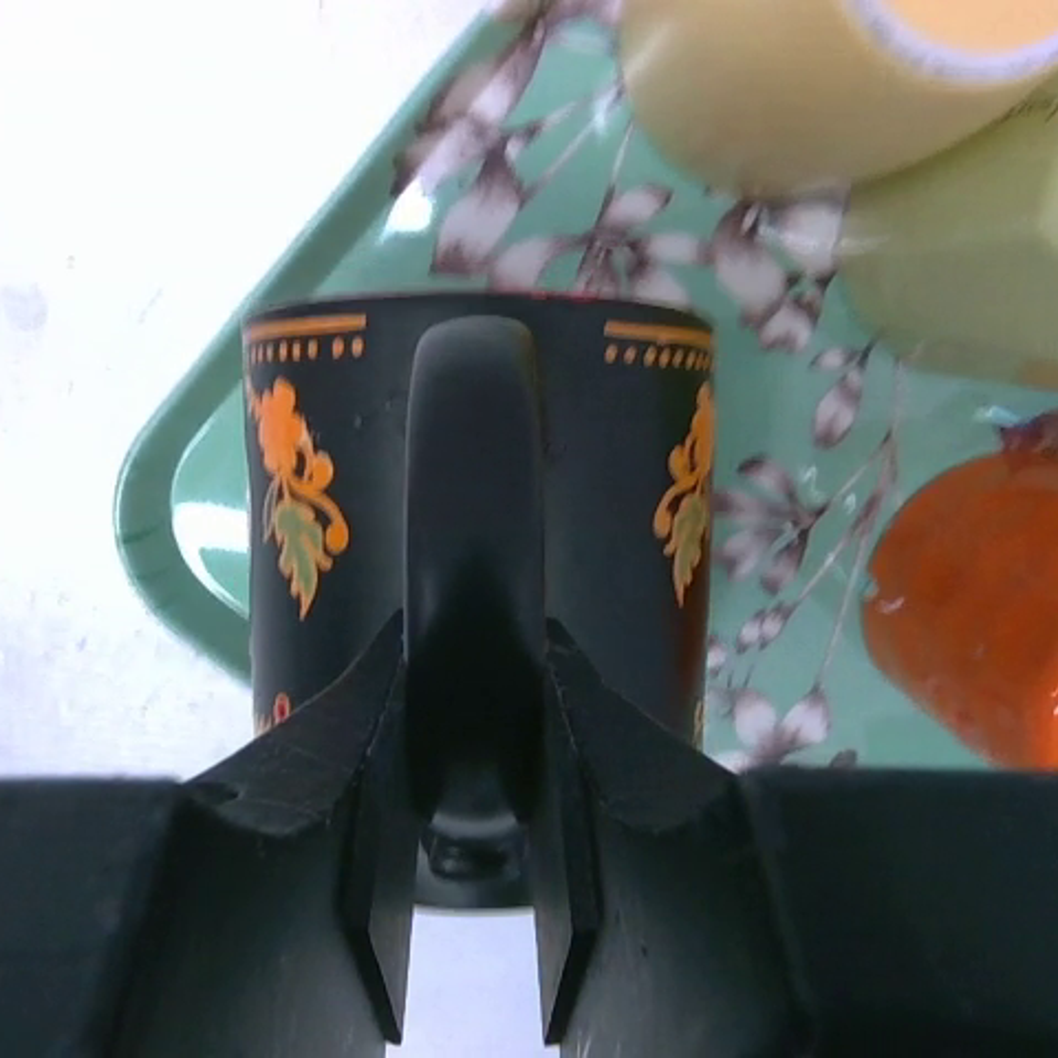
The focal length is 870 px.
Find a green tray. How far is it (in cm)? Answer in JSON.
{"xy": [186, 519], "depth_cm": 25.8}
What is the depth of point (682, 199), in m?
0.239
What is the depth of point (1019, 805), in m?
0.034
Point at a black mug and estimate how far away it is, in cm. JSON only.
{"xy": [311, 497], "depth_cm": 15.7}
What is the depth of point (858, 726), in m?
0.293
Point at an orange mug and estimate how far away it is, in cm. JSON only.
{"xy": [1028, 598], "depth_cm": 21.1}
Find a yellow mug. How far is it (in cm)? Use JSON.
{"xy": [785, 76], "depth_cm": 15.9}
